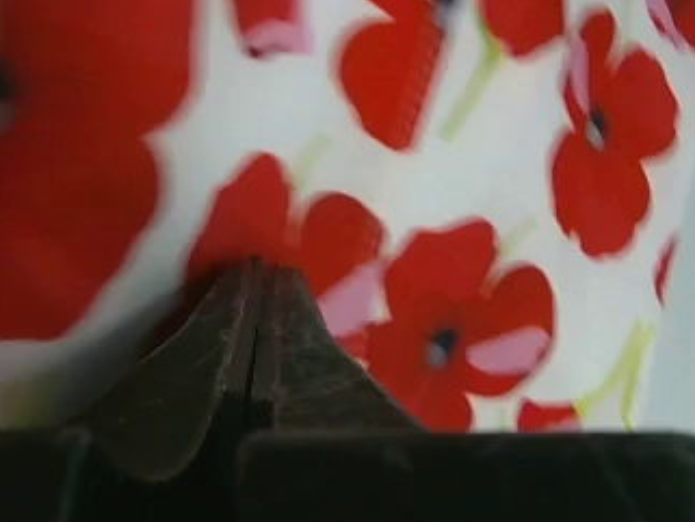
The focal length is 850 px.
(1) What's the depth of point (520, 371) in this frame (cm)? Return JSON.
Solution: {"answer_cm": 22.6}
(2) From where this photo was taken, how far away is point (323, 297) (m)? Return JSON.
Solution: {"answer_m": 0.167}
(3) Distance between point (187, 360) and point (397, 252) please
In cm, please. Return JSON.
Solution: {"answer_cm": 8.9}
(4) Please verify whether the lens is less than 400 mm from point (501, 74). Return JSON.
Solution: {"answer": true}
